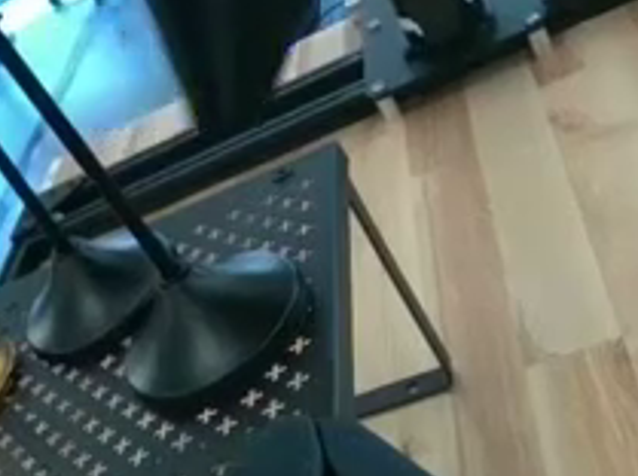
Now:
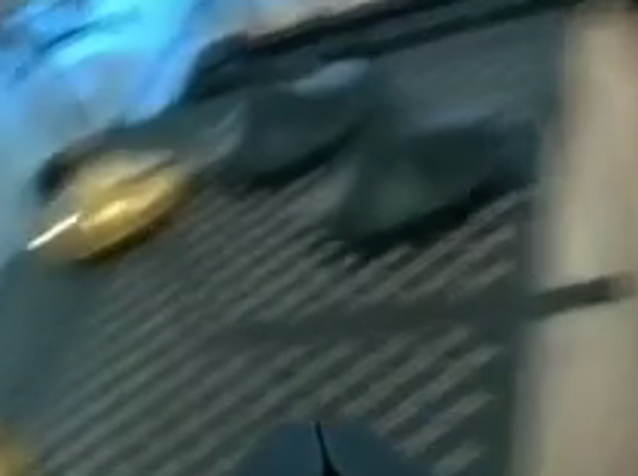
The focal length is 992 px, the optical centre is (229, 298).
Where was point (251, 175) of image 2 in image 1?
[67, 350]
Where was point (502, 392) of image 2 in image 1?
out of view
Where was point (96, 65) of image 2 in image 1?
out of view
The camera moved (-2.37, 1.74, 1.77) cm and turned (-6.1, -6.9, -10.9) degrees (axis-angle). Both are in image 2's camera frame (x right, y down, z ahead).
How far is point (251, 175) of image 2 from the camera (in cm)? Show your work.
Match in image 1: (67, 350)
Lens distortion: small
Without the rotation = (67, 350) rotated by (6.1, 6.9, 10.9) degrees = (190, 225)
Disparity in x = 190 - 251 = -61 px
Pixels from centre = 190 - 229 = -39 px
Depth = (focal length * move right - pixels from centre * move ahead) / disparity = (992 * (-2.37) - (-39) * 1.77) / (-61) = (-2351.04 - (-69.03)) / (-61) = -2282.01 / (-61) = 37.4 cm
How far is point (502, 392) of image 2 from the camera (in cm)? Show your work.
Match in image 1: out of view, so can't triangulate
Depth: about 23.7 cm
